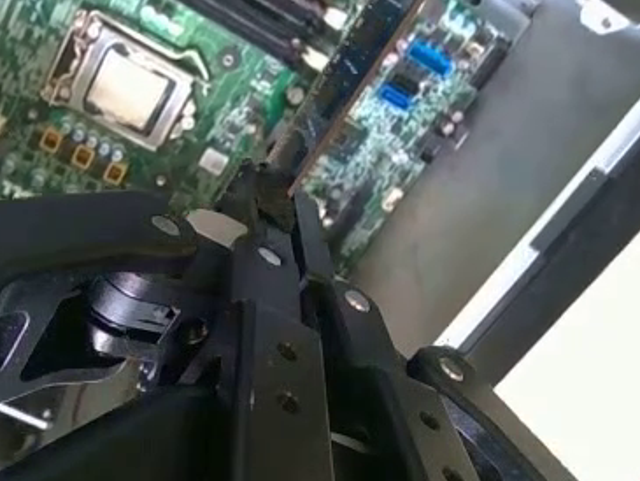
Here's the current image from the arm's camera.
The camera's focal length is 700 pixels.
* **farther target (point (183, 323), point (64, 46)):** point (64, 46)
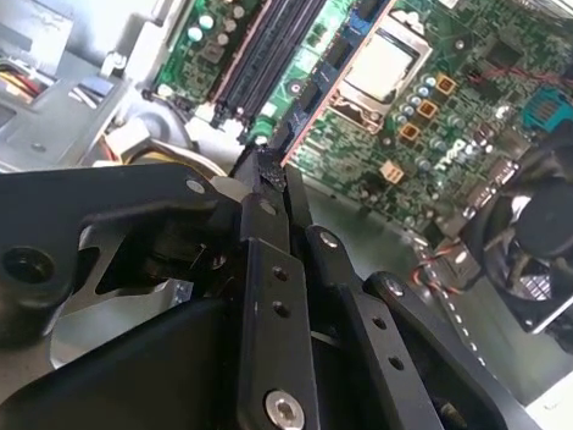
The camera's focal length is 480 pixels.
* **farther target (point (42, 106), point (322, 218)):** point (322, 218)
